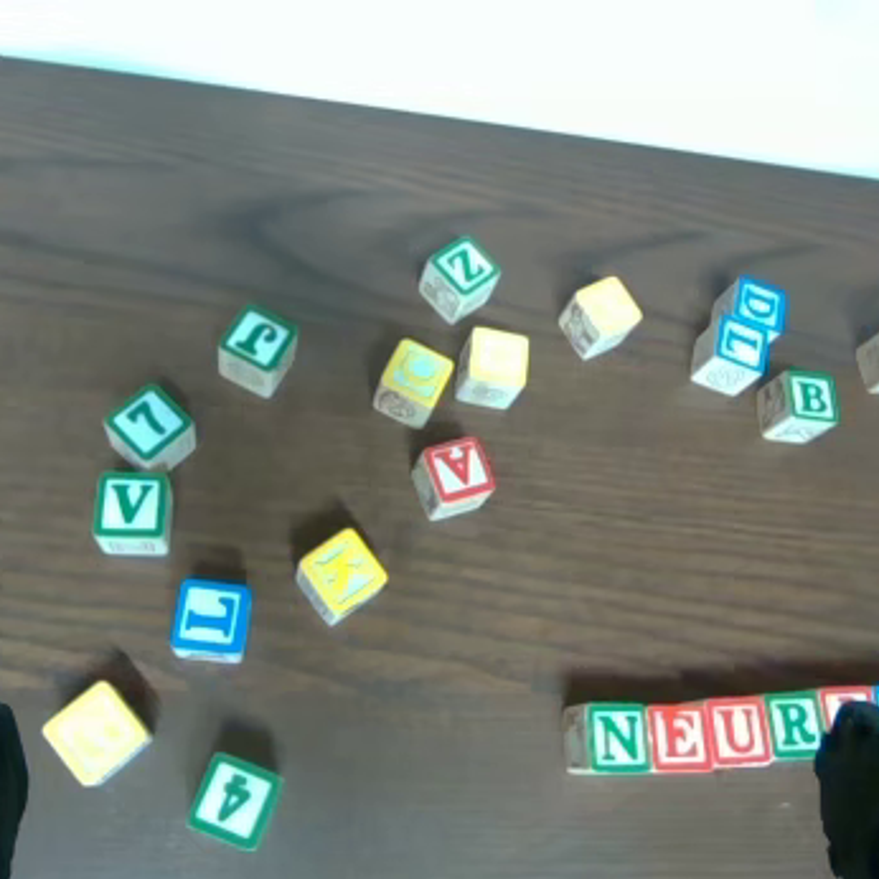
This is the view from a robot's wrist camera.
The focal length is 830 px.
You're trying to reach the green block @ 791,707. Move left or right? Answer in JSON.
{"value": "right"}

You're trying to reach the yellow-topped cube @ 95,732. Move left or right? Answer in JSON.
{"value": "left"}

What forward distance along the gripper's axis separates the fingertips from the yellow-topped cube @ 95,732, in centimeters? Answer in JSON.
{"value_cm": 17.7}

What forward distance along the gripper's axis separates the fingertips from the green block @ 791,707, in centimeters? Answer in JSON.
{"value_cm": 22.9}

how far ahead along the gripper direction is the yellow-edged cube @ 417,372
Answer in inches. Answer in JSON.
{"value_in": 12.7}

